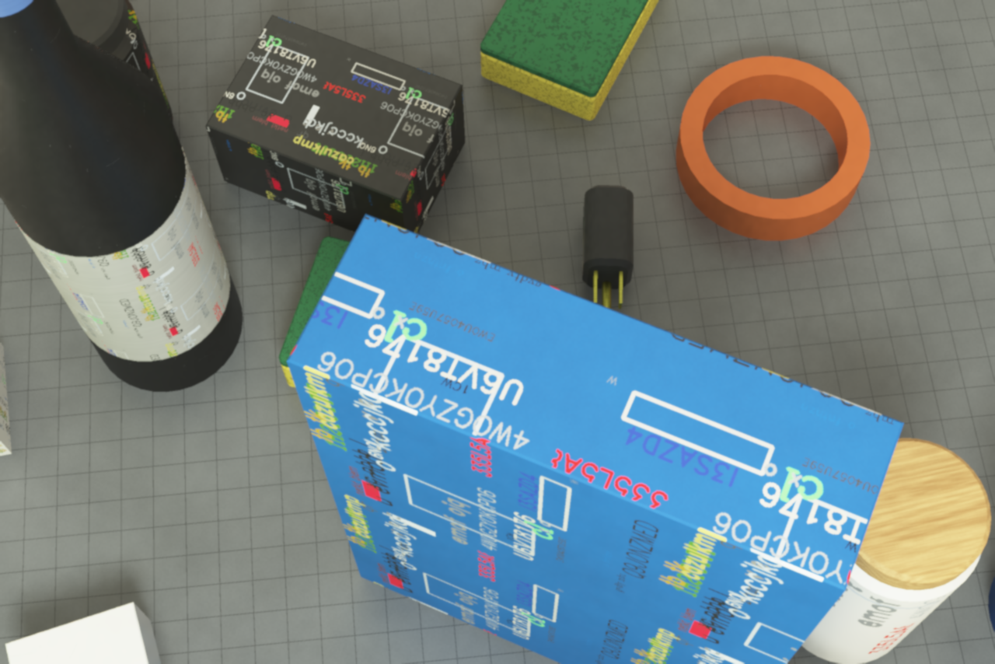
How far do you reckon the charger at (608, 240) is from the spot at (491, 421)? Tell me briefly.

roughly 30.3 cm

Where along the depth axis is the charger at (608, 240), counting from the camera? Tell me briefly.

About 76.0 cm.

The spot at (668, 325) is how far from the camera? Tell me briefly.

Approximately 77.6 cm.

What's the depth of the box at (337, 129) in this frame? Answer in a sentence.

The depth is 75.9 cm.

Could you estimate how far the spot at (474, 186) is from the camera? Answer in a sentence.

I'd say 81.0 cm.

